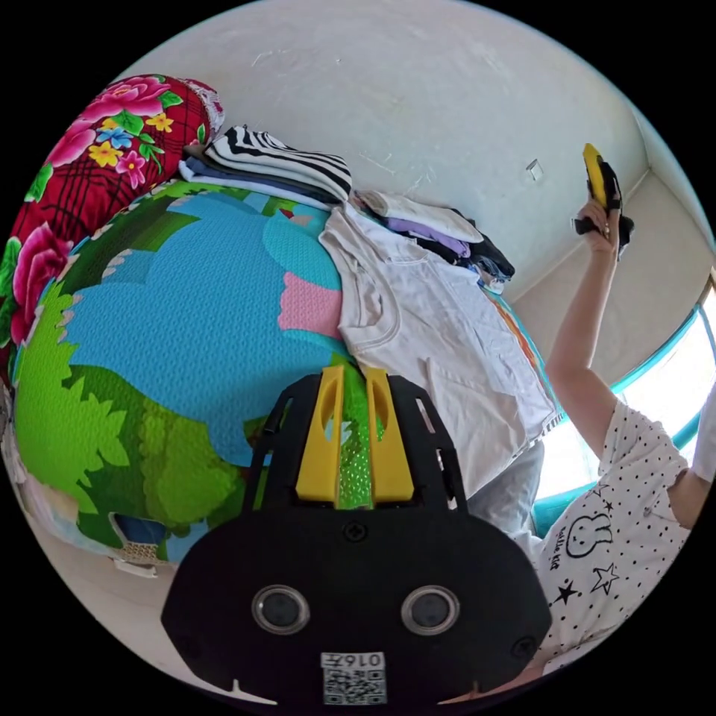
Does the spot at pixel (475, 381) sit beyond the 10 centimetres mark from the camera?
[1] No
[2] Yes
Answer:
[2] Yes
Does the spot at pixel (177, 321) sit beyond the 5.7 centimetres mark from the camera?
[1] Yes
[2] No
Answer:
[1] Yes
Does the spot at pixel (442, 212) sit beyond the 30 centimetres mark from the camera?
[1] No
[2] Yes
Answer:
[2] Yes
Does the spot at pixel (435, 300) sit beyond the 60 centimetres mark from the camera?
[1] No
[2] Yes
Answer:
[1] No
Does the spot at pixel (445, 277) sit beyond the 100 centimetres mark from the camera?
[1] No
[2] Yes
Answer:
[1] No
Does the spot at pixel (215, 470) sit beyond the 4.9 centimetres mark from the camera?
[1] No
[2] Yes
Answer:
[2] Yes
